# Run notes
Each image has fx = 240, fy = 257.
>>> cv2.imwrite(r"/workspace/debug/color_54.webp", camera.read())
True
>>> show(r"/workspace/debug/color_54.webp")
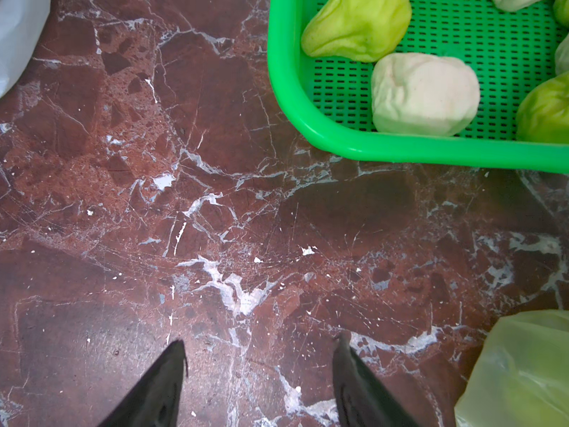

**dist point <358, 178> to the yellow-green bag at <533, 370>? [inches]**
7.6

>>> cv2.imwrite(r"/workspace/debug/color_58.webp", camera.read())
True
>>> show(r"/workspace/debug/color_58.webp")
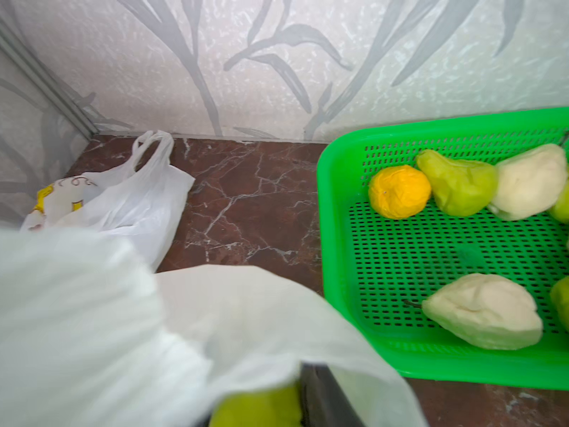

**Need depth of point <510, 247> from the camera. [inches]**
13.4

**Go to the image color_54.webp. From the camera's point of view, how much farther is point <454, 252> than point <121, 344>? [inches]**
1.9

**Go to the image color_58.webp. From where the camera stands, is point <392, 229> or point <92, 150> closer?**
point <392, 229>

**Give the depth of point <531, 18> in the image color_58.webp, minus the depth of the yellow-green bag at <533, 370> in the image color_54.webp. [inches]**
4.2

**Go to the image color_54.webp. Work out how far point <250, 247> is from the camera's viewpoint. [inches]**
9.2

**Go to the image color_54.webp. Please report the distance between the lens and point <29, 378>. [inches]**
7.7

